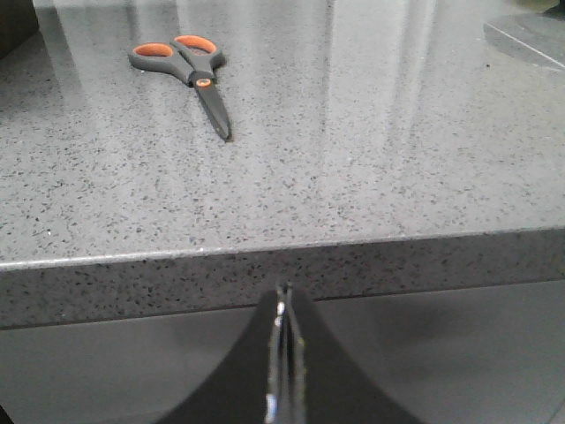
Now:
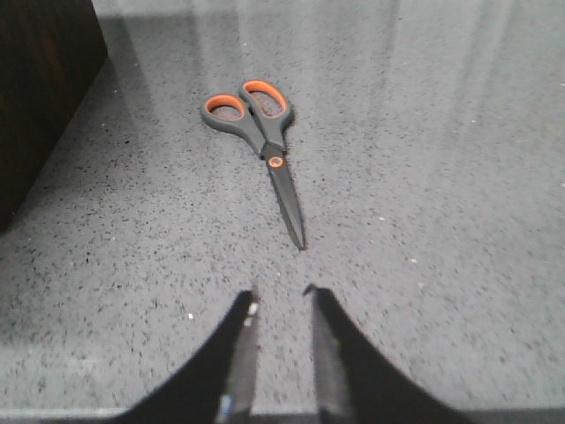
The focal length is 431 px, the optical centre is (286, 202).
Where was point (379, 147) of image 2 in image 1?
[309, 77]
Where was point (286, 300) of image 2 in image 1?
[209, 175]
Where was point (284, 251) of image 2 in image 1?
[209, 143]
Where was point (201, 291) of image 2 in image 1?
[115, 172]
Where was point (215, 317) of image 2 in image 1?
[128, 190]
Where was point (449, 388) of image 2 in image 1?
[380, 225]
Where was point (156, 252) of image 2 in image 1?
[67, 148]
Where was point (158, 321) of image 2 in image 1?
[62, 195]
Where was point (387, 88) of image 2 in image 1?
[317, 44]
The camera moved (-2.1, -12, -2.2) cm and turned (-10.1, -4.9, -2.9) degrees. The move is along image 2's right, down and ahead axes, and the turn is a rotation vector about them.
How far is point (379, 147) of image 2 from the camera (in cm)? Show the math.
In image 1: (309, 77)
Lens distortion: small
Without the rotation = (309, 77) rotated by (10.1, 4.9, 2.9) degrees = (358, -10)
Shift in y = -10 - 147 = -157 px
Pixels from centre = -10 - 202 = -212 px
Depth = (focal length · move down - pixels from centre · move ahead) / shift = (431 · (-12) - (-212) · (-2.2)) / (-157) = (-5172 - 466.4) / (-157) = -5638.4 / (-157) = 35.9 cm
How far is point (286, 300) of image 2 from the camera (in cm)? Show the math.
In image 1: (209, 175)
Lens distortion: small
Without the rotation = (209, 175) rotated by (10.1, 4.9, 2.9) degrees = (248, 95)
Shift in y = 95 - 300 = -205 px
Pixels from centre = 95 - 202 = -107 px
Depth = (focal length · move down - pixels from centre · move ahead) / shift = (431 · (-12) - (-107) · (-2.2)) / (-205) = (-5172 - 235.4) / (-205) = -5407.4 / (-205) = 26.4 cm
